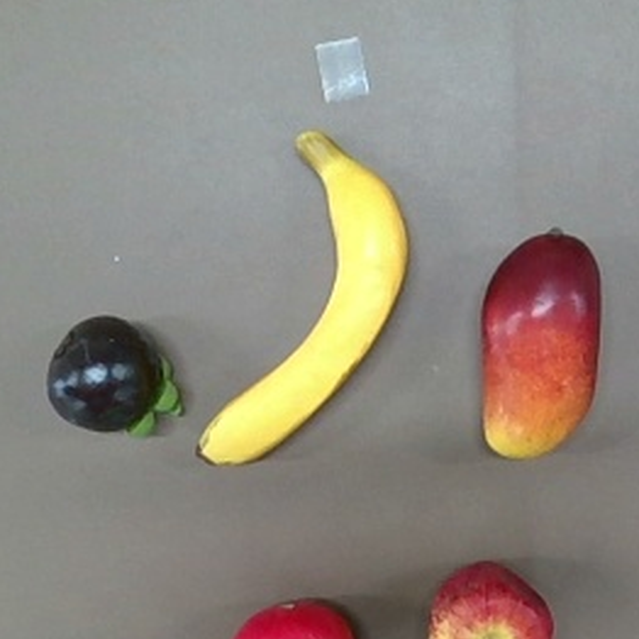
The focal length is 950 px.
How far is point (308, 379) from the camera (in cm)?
51.0
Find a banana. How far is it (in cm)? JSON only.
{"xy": [291, 391], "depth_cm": 51.3}
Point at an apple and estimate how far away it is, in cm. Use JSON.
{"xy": [493, 623], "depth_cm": 51.4}
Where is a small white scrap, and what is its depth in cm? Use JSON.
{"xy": [340, 59], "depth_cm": 50.3}
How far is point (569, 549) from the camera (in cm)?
56.8
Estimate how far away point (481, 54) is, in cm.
50.2
